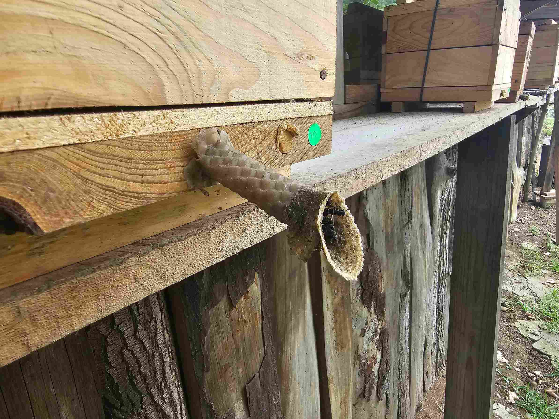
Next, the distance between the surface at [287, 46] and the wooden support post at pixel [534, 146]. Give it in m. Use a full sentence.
Going straight from the surface at [287, 46] to the wooden support post at pixel [534, 146] covers 2.970 m.

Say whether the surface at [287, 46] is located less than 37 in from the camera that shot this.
yes

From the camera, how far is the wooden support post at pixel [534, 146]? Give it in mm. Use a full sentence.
In camera coordinates, the wooden support post at pixel [534, 146] has a depth of 3099 mm.

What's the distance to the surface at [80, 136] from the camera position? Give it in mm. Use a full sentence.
In camera coordinates, the surface at [80, 136] has a depth of 504 mm.

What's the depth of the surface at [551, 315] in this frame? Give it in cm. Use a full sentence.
The distance from the camera to the surface at [551, 315] is 196.0 cm.

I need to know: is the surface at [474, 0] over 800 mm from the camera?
yes

